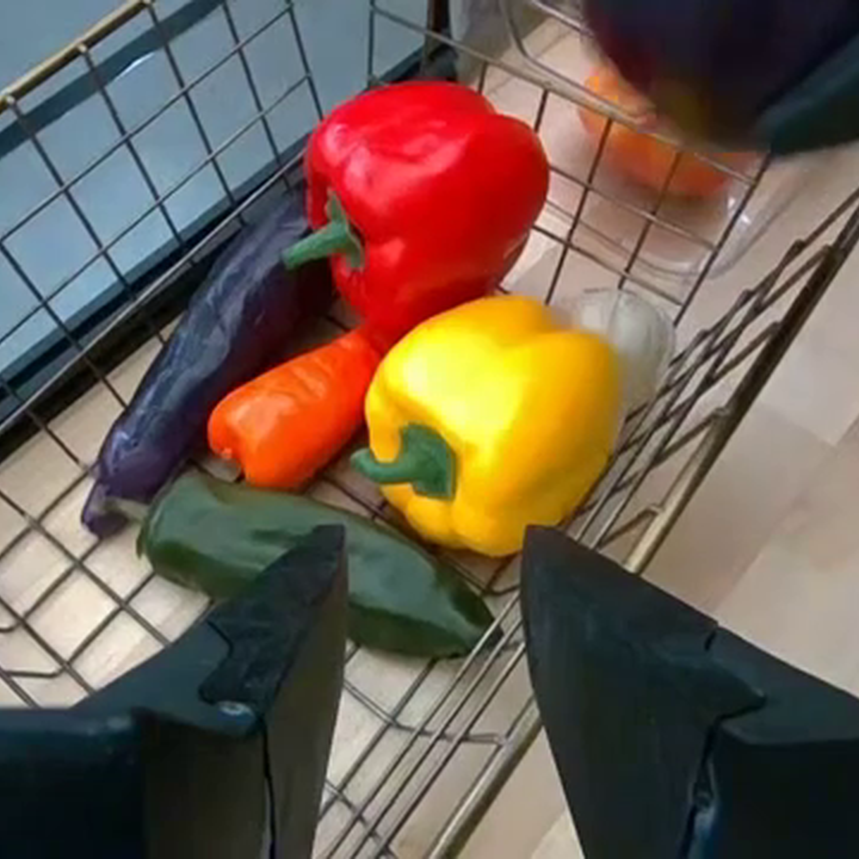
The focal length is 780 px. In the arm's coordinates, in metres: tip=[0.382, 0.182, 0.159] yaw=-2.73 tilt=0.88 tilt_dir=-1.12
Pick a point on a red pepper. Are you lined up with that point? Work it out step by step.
Red pepper: pixel (423, 196)
Going straight down, the gripper lands at: (417, 750)
Gap right in the image ≈ 0.007 m
Gap up in the image ≈ 0.151 m
Image right, in the arm's axes = (cos(yaw), sin(yaw)) = (cos(-2.73), sin(-2.73)) = (-0.916, -0.400)
Image up, in the arm's axes = (-sin(yaw), cos(yaw)) = (0.400, -0.916)
Move = gap right * image right + gap up * image up = 0.007 * (-0.916, -0.400) + 0.151 * (0.400, -0.916) = (0.054, -0.141) m
New position = tip + move = (0.382, 0.182) + (0.054, -0.141) = (0.436, 0.041) m
Distance to move = sqrt(0.054^2 + (-0.141)^2) = 0.151 m
Lined up (within 0.02 m)? 0.151 >= 0.02, so no
